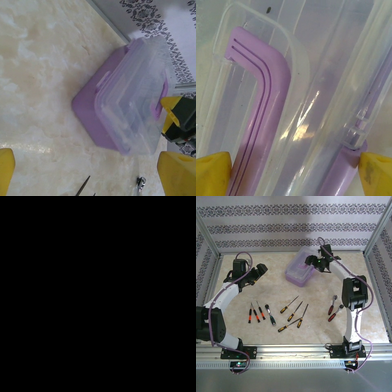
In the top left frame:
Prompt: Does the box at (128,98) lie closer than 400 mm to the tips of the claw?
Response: Yes.

